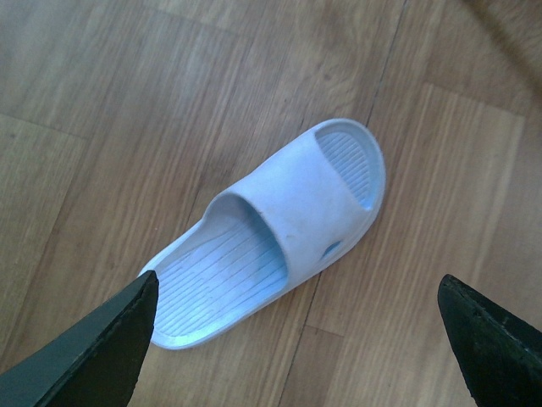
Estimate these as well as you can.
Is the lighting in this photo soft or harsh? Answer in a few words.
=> Soft and fairly dim
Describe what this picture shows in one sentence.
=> A single pale slide sandal lies on a brown wood-look floor, with two dark gripper fingers reaching in from the lower corners.
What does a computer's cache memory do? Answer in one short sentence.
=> It stores frequently used data so the processor can reach it quickly.
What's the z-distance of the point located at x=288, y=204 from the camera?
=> Close to 23.3cm.
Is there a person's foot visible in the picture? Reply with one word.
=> No
